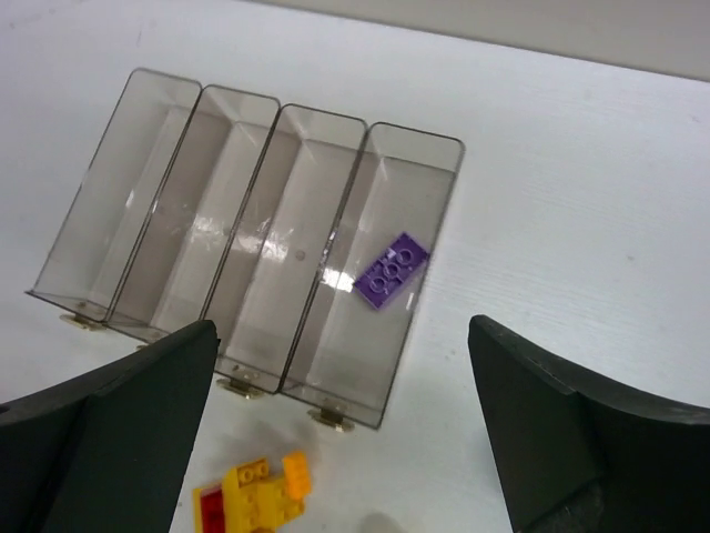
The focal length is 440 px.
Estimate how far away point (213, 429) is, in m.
0.39
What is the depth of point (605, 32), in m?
0.36
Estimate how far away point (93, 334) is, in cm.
42.1
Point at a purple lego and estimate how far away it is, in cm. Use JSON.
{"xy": [391, 271], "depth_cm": 36.5}
